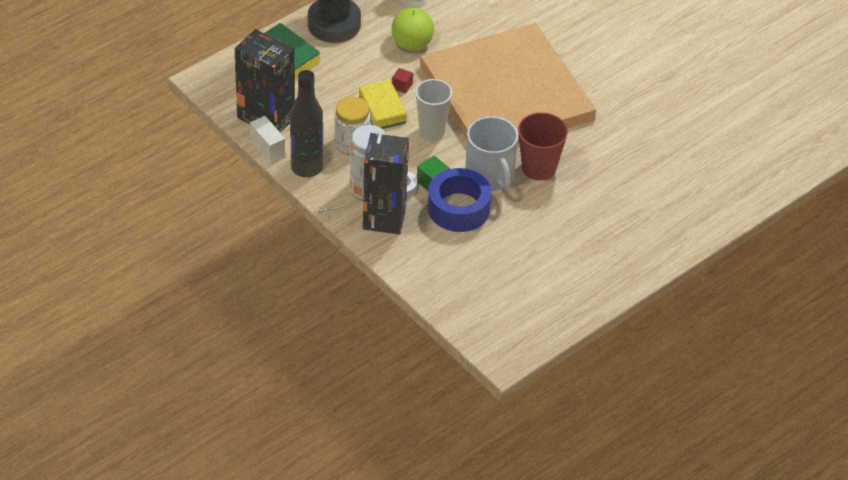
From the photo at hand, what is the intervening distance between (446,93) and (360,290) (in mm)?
891

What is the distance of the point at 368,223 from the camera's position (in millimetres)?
4151

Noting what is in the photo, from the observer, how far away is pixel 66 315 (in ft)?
16.378

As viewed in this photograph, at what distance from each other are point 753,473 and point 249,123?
1.302m

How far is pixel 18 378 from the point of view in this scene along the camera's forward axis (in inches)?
191.87

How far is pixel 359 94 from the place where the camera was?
4379 millimetres

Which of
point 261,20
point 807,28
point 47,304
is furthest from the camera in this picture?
point 261,20

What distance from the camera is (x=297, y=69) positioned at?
4404 mm

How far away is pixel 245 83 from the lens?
425.7 cm

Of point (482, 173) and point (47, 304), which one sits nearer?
point (482, 173)

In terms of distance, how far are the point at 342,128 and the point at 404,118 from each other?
149 mm

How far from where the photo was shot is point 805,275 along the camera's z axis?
513.8 centimetres

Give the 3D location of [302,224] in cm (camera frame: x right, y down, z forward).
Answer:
(-27.3, -3.5, 519.0)

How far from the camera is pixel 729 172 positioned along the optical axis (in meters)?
4.291

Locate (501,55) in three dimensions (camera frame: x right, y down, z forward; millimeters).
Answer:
(149, -354, 4438)

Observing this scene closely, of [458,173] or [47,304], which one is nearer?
[458,173]

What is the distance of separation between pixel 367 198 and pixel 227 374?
929 mm
